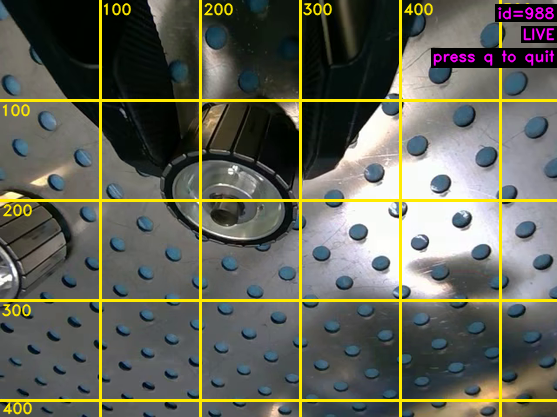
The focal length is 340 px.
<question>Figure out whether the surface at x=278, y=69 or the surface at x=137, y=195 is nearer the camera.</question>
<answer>the surface at x=278, y=69</answer>
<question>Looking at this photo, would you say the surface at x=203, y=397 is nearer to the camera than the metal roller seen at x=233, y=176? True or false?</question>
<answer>false</answer>
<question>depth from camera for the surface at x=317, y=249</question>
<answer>5 in</answer>
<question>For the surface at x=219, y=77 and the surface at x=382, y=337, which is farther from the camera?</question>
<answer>the surface at x=382, y=337</answer>
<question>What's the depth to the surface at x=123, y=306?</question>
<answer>5 in</answer>
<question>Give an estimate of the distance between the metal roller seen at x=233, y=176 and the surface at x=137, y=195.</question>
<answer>2 in</answer>
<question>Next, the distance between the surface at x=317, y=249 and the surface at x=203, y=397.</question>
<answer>4 in</answer>
